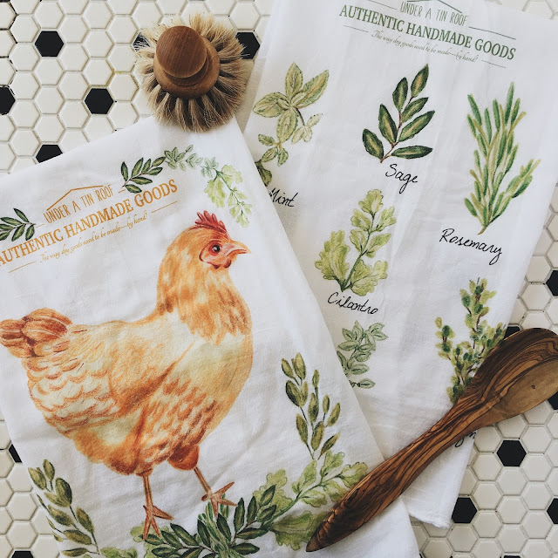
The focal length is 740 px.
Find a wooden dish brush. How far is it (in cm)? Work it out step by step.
Location: (193, 72)
Edge pixels: (173, 21), (213, 126)
Apparent size = √((213 - 173)² + (126 - 21)²) = 112 px
Actual size ≈ 9.8 cm
Depth = focal length × actual size / apparent size = 740 × 9.8 / 112 = 64.8 cm
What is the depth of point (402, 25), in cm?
67.0
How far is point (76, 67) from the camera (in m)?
0.687
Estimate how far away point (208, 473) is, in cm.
66.0
